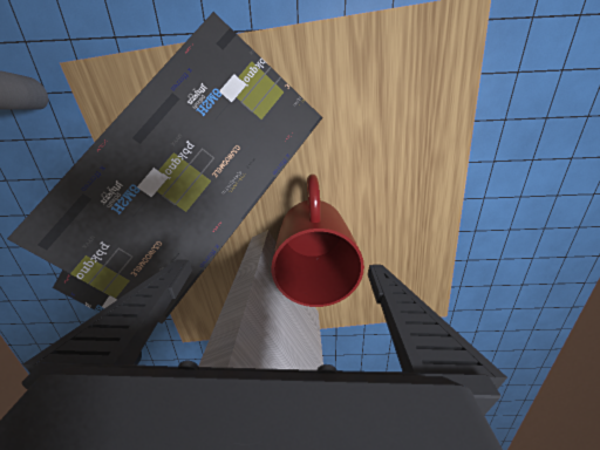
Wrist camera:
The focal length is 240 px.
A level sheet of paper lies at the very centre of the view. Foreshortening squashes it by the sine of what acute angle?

Approximately 67°

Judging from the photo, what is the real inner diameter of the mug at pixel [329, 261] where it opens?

Approximately 8 cm

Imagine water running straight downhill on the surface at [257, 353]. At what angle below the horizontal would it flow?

Approximately 90°

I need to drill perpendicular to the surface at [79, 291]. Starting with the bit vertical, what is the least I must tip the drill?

Approximately 0°

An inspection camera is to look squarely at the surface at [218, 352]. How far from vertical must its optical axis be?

Approximately 90°

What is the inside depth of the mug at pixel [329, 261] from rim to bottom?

Approximately 9 cm

